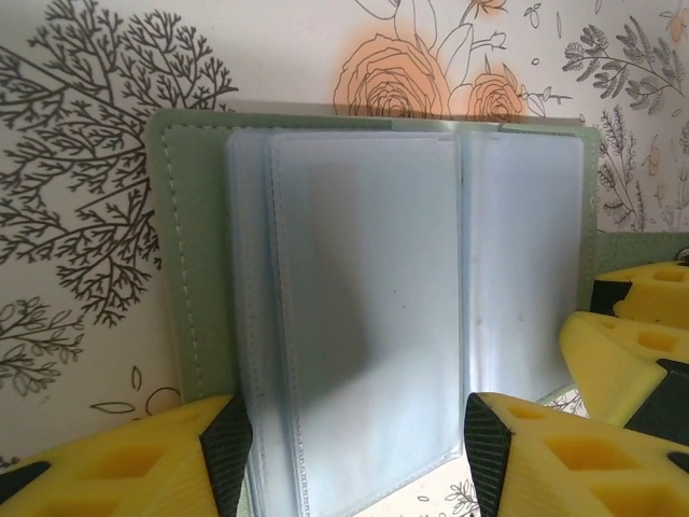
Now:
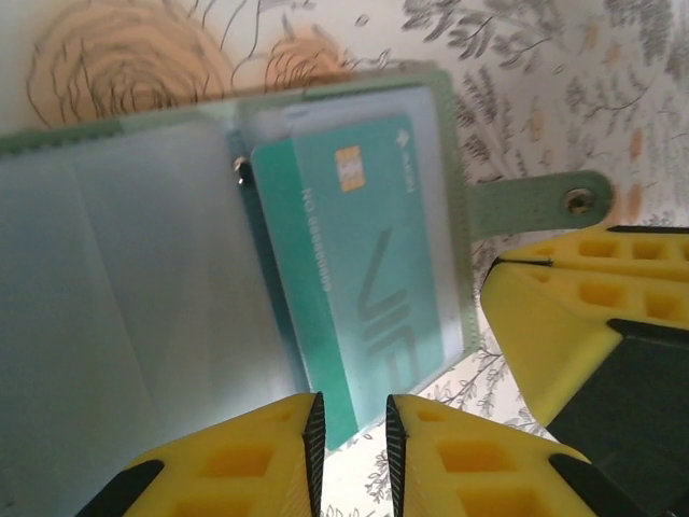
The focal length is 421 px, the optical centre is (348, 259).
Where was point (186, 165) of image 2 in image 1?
[426, 162]
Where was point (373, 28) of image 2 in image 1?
[541, 68]
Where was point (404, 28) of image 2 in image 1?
[563, 69]
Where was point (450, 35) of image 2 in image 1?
[595, 77]
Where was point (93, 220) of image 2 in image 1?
[371, 195]
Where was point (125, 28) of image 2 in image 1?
[392, 57]
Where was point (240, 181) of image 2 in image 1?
[455, 179]
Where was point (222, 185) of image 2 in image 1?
[445, 181]
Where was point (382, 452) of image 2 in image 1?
hidden
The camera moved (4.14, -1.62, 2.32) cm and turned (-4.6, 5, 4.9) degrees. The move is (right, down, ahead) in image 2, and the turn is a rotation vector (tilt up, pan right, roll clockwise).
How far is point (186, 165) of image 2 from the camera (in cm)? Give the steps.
In image 1: (426, 162)
Lens distortion: small
Corrected for the turn = (426, 162) rotated by (4.6, -5, -4.9) degrees = (380, 122)
Disparity in x = 380 − 186 = 194 px
Pixels from centre = 380 − 348 = 32 px
Depth = (focal length × move right − pixels from centre × move ahead) / disparity = (421 × 4.14 − 32 × 2.32) / 194 = (1742.94 − 74.24) / 194 = 1668.7 / 194 = 8.6 cm
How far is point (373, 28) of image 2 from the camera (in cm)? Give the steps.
In image 1: (541, 68)
Lens distortion: small
Corrected for the turn = (541, 68) rotated by (4.6, -5, -4.9) degrees = (487, 18)
Disparity in x = 487 − 373 = 114 px
Pixels from centre = 487 − 348 = 139 px
Depth = (focal length × move right − pixels from centre × move ahead) / disparity = (421 × 4.14 − 139 × 2.32) / 114 = (1742.94 − 322.48) / 114 = 1420.46 / 114 = 12.5 cm
